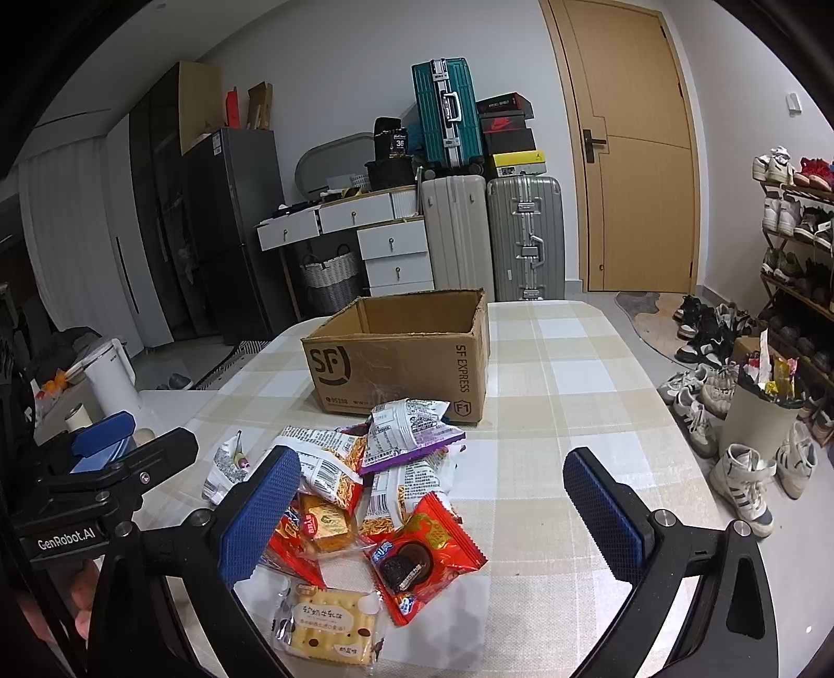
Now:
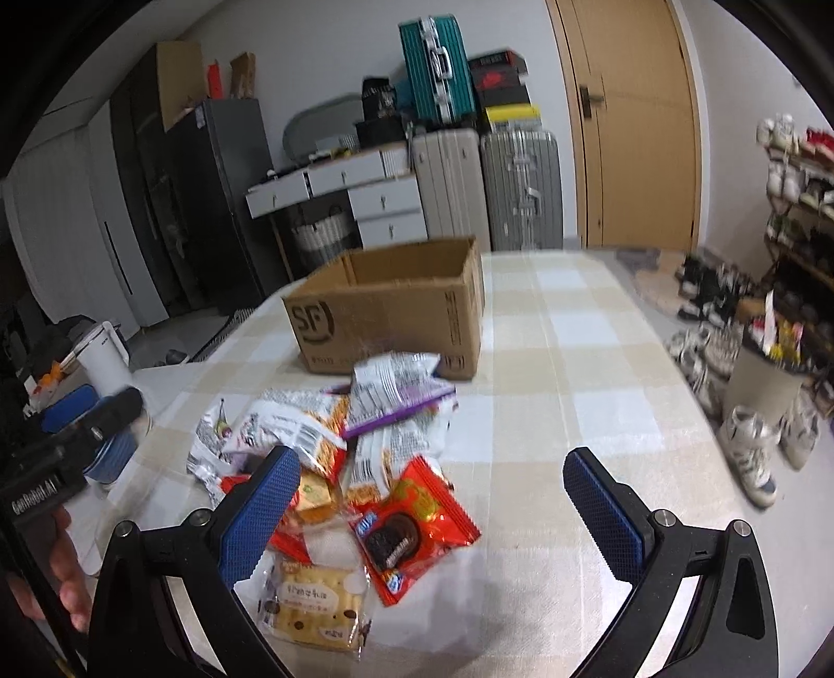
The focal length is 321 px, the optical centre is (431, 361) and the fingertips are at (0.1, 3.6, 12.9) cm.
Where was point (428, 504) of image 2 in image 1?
[440, 535]
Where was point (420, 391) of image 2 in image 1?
[433, 434]
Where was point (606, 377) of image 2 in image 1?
[603, 421]
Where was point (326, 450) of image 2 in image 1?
[344, 485]
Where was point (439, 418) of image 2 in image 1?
[448, 459]
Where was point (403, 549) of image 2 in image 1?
[415, 574]
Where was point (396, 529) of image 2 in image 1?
[409, 557]
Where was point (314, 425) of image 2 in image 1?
[333, 462]
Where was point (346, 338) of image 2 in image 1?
[360, 381]
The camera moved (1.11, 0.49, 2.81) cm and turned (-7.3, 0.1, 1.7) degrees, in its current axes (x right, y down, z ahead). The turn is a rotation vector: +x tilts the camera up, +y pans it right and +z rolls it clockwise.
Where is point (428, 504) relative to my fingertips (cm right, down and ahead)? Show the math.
Match in image 1: (440, 535)
Lens distortion: too large to triangulate
Estimated depth ≈ 19.1 cm
Right of the camera ≈ -0.2 cm
Down from the camera ≈ 9.2 cm
From the fingertips = (right, down, depth) - fingertips = (-0.2, 9.2, 19.1) - (0.1, 3.6, 12.9) = (-0.3, 5.6, 6.2) cm
If I closed now, would that point be between the fingertips? no
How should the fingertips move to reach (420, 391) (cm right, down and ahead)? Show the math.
Match in image 1: (433, 434)
Lens distortion: small
With the camera's turn undone = (433, 434) rotated by (7.3, -0.1, -1.7) degrees = (434, 392)
Shift in x = 434 - 420 = 14 px
Pixels from centre = 434 - 431 = 3 px
Depth = (focal length * move right - pixels from centre * move ahead) / shift = (321 * 1.11 - 3 * 2.81) / 14 = (356.31 - 8.43) / 14 = 347.88 / 14 = 24.8 cm
Right of the camera = (x - centre x) * depth / focal length = (420 - 431) * 24.8 / 321 = -0.8 cm
Down from the camera = (y - centre y) * depth / focal length = (391 - 361) * 24.8 / 321 = 2.3 cm
From the fingertips = (right, down, depth) - fingertips = (-0.8, 2.3, 24.8) - (0.1, 3.6, 12.9) = (-0.9, -1.3, 11.9) cm
If I closed now, would that point be between the fingertips? no
